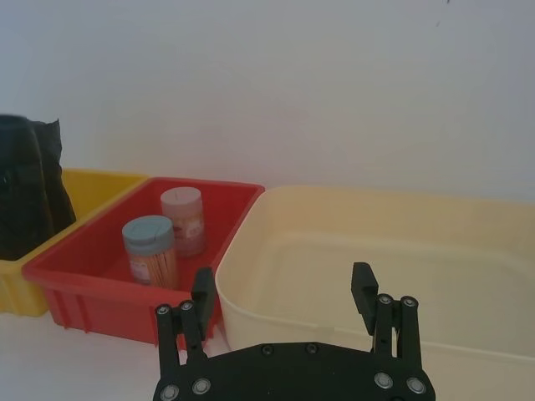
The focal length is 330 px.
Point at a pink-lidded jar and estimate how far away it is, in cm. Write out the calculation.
Pixel: (182, 200)
Edges: (180, 187), (187, 256)
Size in pixels = sqrt((187 - 180)**2 + (256 - 187)**2) = 69 px
True size ~ 8.9 cm
Distance from the camera = focal length * true size / size in pixels = 330 * 8.9 / 69 = 42.6 cm
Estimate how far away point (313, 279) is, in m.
0.392
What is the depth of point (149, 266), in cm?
33.0
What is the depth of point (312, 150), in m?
0.519
